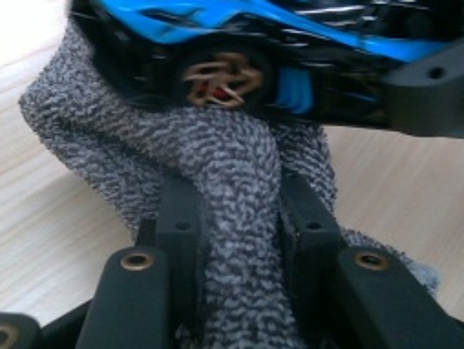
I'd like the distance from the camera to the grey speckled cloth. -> 101 millimetres
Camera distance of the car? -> 86 millimetres
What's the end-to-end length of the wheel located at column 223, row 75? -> 24 millimetres
